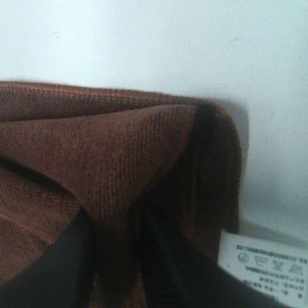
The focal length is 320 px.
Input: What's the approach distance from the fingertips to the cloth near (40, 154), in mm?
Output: 21 mm
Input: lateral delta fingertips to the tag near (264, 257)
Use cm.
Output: 6.0 cm to the right
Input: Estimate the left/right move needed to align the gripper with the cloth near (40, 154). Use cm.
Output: 3.1 cm to the left
